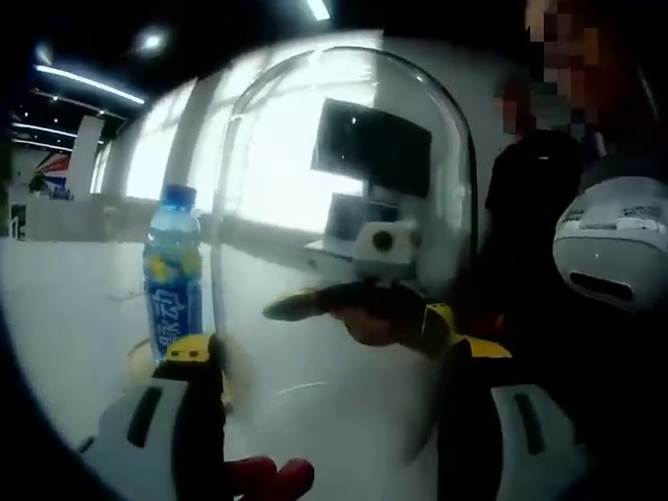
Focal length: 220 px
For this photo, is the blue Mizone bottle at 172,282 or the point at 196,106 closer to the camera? The blue Mizone bottle at 172,282 is nearer the lens.
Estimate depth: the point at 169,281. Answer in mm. About 159 mm.
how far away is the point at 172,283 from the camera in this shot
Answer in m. The point at 172,283 sits about 0.161 m away.
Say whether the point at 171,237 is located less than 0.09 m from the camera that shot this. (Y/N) N.
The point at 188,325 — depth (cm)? It's about 17.5 cm away.
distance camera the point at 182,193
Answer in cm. Roughly 17.1 cm from the viewpoint.
